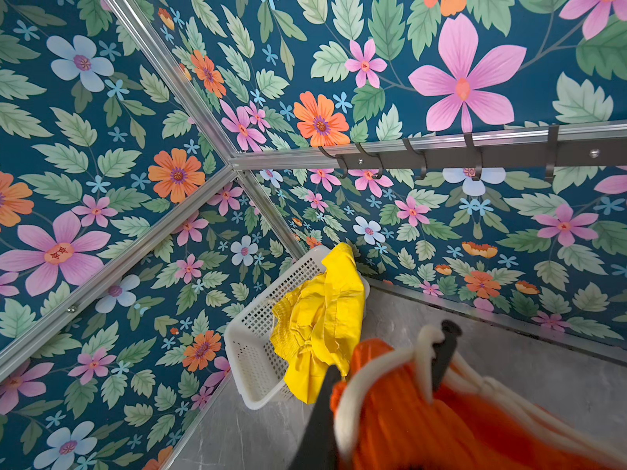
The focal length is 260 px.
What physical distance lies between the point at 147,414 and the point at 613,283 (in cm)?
99.7

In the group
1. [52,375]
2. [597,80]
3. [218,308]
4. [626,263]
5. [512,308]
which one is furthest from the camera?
[218,308]

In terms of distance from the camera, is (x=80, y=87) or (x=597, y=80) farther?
(x=80, y=87)

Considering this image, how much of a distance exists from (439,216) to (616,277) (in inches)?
10.57

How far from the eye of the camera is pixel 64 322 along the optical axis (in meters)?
0.57

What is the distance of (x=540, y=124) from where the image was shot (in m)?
0.27

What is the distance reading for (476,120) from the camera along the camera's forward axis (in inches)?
12.20

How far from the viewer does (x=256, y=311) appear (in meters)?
0.78

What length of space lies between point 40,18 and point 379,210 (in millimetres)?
675

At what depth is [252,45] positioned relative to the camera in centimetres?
44.6

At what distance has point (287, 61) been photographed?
1.394 ft

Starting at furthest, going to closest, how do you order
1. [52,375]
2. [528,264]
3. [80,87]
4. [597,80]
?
[52,375] → [80,87] → [528,264] → [597,80]

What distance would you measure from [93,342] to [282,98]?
0.62 metres

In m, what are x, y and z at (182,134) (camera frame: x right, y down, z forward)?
(-0.309, -0.228, 0.681)

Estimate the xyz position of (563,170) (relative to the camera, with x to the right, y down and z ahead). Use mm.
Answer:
(315, -75, 286)

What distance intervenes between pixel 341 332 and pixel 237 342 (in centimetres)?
32.0

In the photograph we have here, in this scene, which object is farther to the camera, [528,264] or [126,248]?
[126,248]

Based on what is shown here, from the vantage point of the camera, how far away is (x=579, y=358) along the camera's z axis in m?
0.41

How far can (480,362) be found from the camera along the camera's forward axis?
48.7 centimetres

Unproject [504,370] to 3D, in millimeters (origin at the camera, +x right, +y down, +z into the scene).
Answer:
(363, 243, 458)

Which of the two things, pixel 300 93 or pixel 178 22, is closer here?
pixel 300 93

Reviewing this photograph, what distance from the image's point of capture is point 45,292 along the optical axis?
0.58 meters

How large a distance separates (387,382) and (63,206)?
699 millimetres
